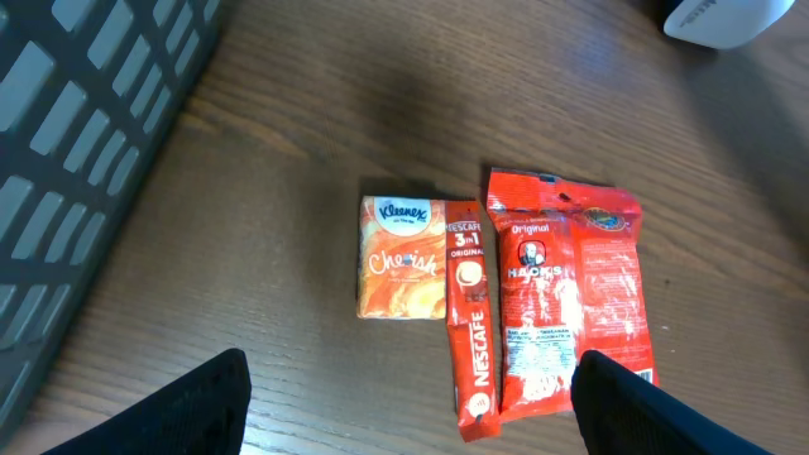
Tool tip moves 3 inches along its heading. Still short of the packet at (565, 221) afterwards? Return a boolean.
True
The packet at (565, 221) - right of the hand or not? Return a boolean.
True
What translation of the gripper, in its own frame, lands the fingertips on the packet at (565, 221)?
Right 4.1 inches, down 1.7 inches and forward 6.9 inches
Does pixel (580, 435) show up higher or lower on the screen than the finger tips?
Lower
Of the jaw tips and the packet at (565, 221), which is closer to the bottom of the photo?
The jaw tips
